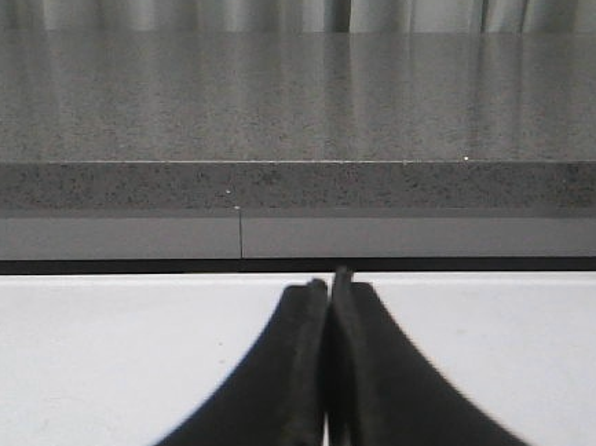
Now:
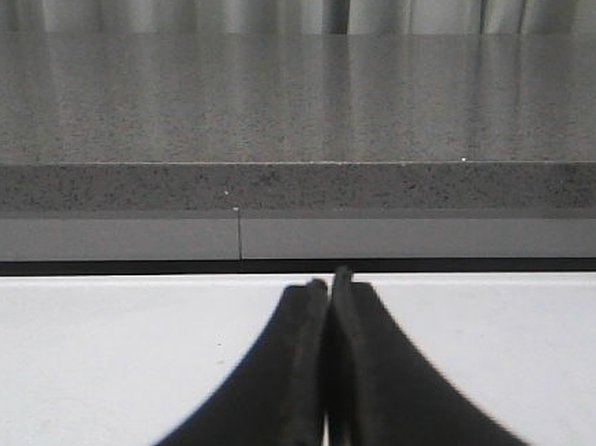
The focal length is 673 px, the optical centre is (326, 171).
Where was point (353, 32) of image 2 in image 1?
[354, 30]
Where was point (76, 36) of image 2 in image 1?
[76, 35]
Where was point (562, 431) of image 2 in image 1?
[565, 431]
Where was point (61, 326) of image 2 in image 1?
[61, 325]
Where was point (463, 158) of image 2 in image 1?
[465, 157]
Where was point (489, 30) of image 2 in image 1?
[490, 29]
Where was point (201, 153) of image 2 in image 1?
[202, 152]
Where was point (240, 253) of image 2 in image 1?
[241, 253]
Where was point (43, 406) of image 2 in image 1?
[43, 406]
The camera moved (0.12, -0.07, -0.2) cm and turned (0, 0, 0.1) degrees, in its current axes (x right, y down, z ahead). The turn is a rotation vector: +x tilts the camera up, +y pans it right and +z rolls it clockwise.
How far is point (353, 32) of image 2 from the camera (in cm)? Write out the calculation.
Match in image 1: (354, 30)
Lens distortion: small
With the camera's turn undone = (354, 30) rotated by (0, 0, -0.1) degrees = (354, 30)
Parallax in y = 30 − 32 = -2 px, too small to triangulate
Depth by eye ≈ 112.4 cm
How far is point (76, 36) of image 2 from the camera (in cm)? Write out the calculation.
Match in image 1: (76, 35)
Lens distortion: small
With the camera's turn undone = (76, 35) rotated by (0, 0, -0.1) degrees = (76, 35)
Parallax in y = 35 − 36 = -1 px, too small to triangulate
Depth by eye ≈ 109.4 cm
